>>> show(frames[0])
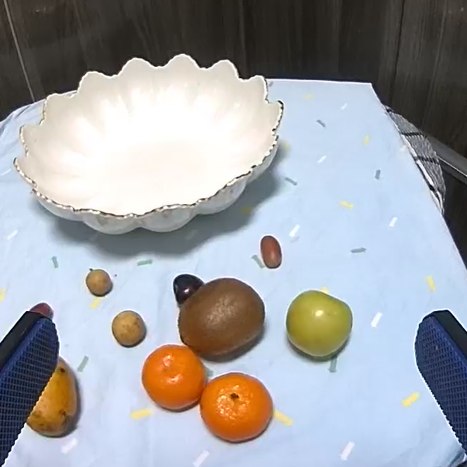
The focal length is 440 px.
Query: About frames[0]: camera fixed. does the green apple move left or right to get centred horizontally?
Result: Left
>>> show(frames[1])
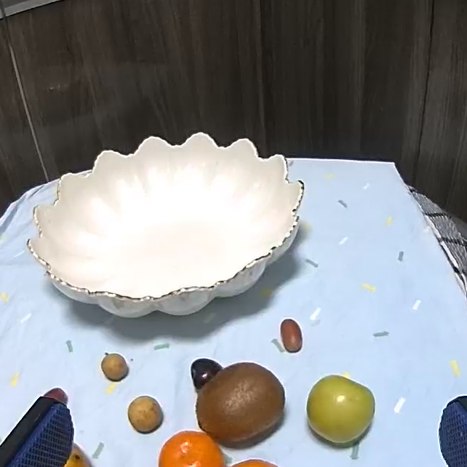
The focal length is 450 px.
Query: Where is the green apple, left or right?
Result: Right
